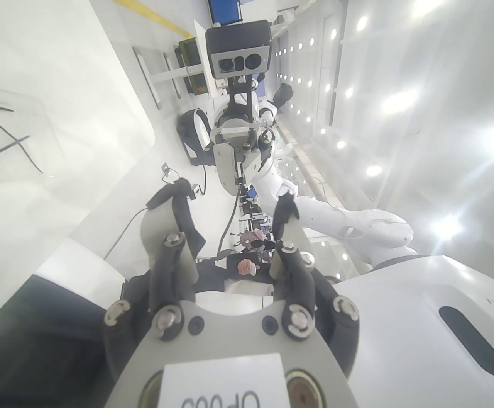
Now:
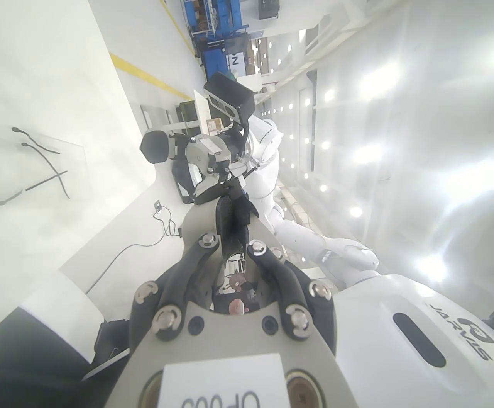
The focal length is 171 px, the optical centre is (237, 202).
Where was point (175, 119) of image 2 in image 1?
[175, 64]
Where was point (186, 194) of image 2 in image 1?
[193, 155]
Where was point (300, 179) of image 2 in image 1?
[316, 135]
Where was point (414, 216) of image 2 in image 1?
[439, 176]
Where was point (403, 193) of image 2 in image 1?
[433, 149]
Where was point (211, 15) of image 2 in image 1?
out of view
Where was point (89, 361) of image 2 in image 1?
hidden
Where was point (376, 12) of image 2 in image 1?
out of view
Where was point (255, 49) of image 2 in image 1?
out of view
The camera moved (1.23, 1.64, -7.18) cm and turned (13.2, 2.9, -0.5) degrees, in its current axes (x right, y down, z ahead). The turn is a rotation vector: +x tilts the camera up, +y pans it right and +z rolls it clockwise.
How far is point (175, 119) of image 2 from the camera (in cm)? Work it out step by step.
In image 1: (175, 64)
Lens distortion: small
With the camera's turn undone = (175, 64) rotated by (-13.2, -2.9, 0.5) degrees = (175, 117)
Disparity in y = 117 - 119 = -2 px, too small to triangulate
Depth by eye ≈ 267.8 cm
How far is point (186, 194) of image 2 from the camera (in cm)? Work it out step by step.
In image 1: (193, 155)
Lens distortion: small
With the camera's turn undone = (193, 155) rotated by (-13.2, -2.9, 0.5) degrees = (186, 195)
Disparity in y = 195 - 194 = 1 px, too small to triangulate
Depth by eye ≈ 243.8 cm
